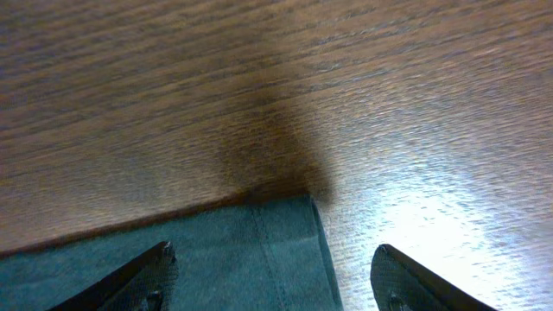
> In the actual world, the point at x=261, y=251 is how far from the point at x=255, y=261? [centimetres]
0.5cm
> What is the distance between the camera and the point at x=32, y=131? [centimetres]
10.6cm
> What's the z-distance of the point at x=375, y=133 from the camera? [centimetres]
10.7cm
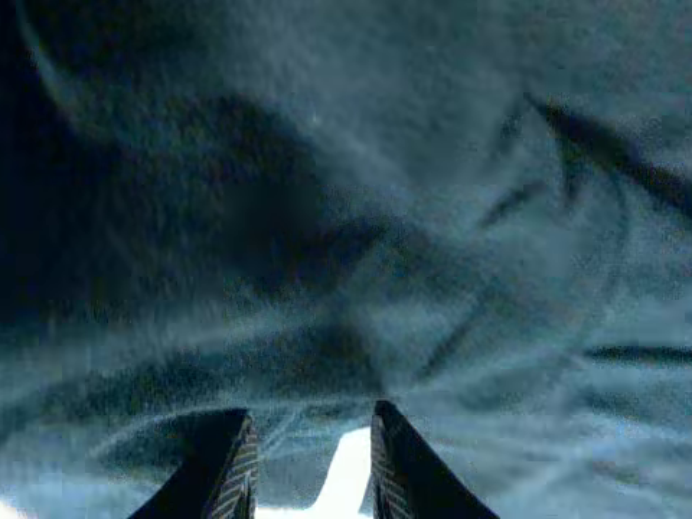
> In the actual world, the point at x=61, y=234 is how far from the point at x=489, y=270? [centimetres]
9.0cm
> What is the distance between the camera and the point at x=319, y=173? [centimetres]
9.3cm
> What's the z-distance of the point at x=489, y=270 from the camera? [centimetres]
10.7cm
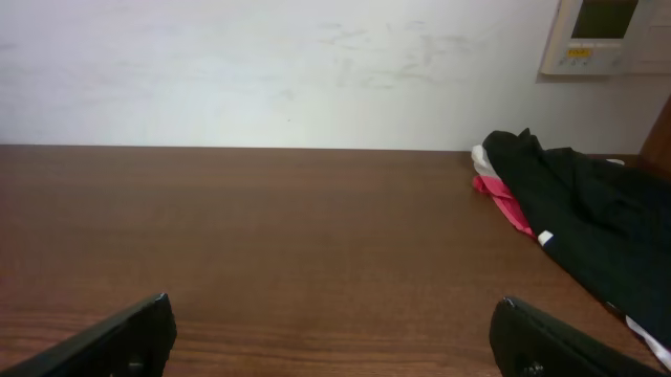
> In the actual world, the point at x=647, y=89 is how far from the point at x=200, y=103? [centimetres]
77.0cm
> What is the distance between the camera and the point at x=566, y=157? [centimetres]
49.4cm
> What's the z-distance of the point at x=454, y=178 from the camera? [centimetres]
53.4cm
